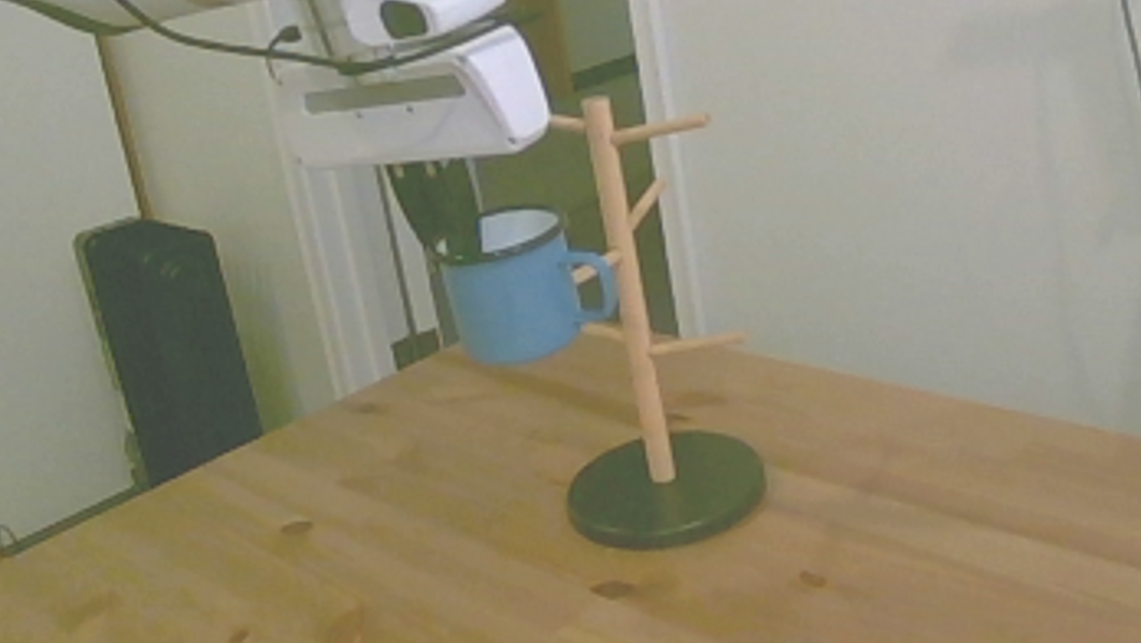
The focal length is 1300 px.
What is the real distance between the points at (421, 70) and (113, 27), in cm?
17.2
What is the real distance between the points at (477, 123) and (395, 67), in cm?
6.3
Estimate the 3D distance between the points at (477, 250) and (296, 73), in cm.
16.2
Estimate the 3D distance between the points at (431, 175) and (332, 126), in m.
0.075
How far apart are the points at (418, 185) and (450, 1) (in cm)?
14.3
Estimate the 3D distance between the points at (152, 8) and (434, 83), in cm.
16.0
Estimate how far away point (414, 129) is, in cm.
80.1
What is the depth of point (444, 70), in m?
0.773
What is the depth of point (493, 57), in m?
0.755
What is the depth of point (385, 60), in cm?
78.2
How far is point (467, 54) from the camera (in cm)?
74.6
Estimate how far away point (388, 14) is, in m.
0.750
